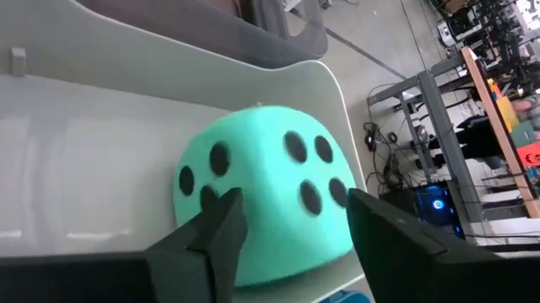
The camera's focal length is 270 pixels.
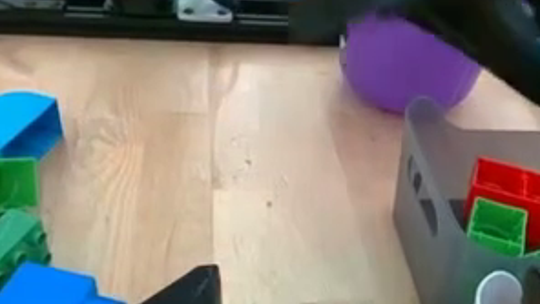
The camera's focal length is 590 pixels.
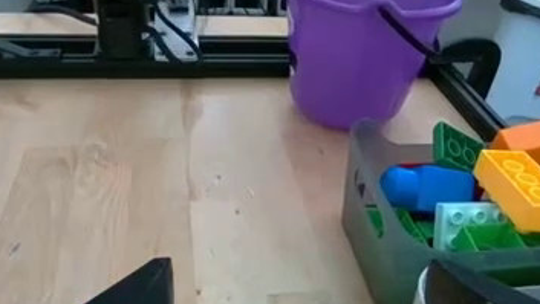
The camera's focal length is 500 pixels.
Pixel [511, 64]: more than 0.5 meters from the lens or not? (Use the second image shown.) nope
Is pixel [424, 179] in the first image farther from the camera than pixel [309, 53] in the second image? yep
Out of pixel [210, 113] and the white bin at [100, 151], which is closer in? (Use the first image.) the white bin at [100, 151]
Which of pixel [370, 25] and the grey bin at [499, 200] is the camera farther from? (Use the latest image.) pixel [370, 25]
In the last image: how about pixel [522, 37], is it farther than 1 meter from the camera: yep
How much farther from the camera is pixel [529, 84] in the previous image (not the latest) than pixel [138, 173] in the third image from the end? 0.08 meters
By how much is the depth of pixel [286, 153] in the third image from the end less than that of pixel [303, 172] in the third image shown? 0.32 meters
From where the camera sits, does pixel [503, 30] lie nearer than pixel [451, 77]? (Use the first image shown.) nope
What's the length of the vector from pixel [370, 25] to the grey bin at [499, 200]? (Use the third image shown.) 0.17 meters
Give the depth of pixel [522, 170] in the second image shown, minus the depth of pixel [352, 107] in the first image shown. -1.88 meters
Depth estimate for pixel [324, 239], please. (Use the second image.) 0.37 meters
